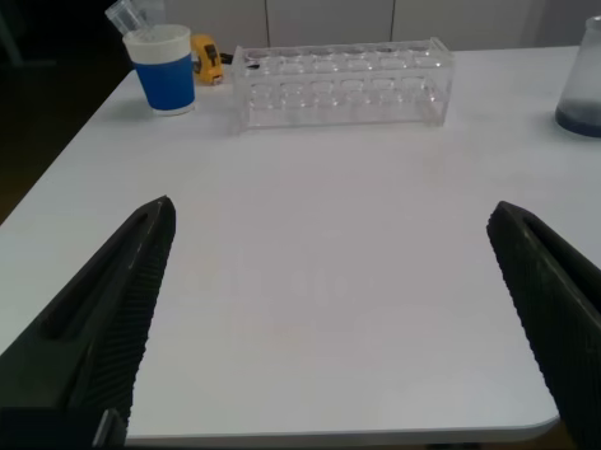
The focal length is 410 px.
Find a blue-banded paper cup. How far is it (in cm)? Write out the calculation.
Pixel: (157, 48)
Edge pixels: (156, 26), (162, 114)
Apparent size = √((162 − 156)² + (114 − 26)²) = 88 px
Actual size ≈ 10.6 cm
Depth = focal length × actual size ÷ apparent size = 410 × 10.6 ÷ 88 = 49.4 cm
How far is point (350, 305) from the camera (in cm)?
27.6
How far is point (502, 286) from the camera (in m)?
0.28
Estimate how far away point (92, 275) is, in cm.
8.6
